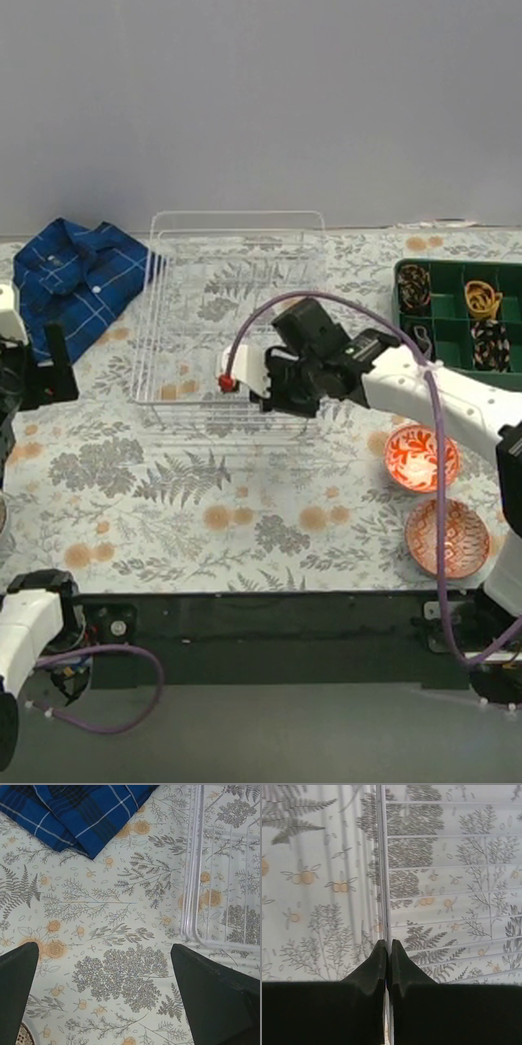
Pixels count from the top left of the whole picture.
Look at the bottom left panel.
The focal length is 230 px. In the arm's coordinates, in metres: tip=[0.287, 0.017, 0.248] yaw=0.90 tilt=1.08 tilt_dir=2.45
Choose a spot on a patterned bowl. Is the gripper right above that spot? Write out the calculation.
Patterned bowl: pixel (32, 1044)
Spot straight below the gripper: (99, 960)
Offset right in the picture: about -0.084 m
Offset up in the picture: about -0.109 m
Picture right, in the arm's axes = (cos(yaw), sin(yaw)) = (cos(0.90), sin(0.90)) = (0.622, 0.783)
Picture up, in the arm's axes = (-sin(yaw), cos(yaw)) = (-0.783, 0.622)
Move = offset right * picture right + offset up * picture up = -0.084 * (0.622, 0.783) + (-0.109) * (-0.783, 0.622) = (0.033, -0.134) m
Goal = tip + move = (0.287, 0.017) + (0.033, -0.134) = (0.320, -0.117) m
Length of the move = sqrt(0.033^2 + (-0.134)^2) = 0.138 m
Lined up (within 0.02 m)? 0.138 >= 0.02, so no
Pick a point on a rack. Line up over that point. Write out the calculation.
Rack: pixel (242, 866)
Spot straight below the gripper: (99, 960)
Offset right in the picture: about 0.252 m
Offset up in the picture: about 0.167 m
Picture right, in the arm's axes = (cos(yaw), sin(yaw)) = (cos(0.90), sin(0.90)) = (0.622, 0.783)
Picture up, in the arm's axes = (-sin(yaw), cos(yaw)) = (-0.783, 0.622)
Move = offset right * picture right + offset up * picture up = 0.252 * (0.622, 0.783) + 0.167 * (-0.783, 0.622) = (0.026, 0.301) m
Goal = tip + move = (0.287, 0.017) + (0.026, 0.301) = (0.313, 0.318) m
Length of the move = sqrt(0.026^2 + 0.301^2) = 0.302 m
Lined up to begin with (within 0.02 m)? 0.302 >= 0.02, so no
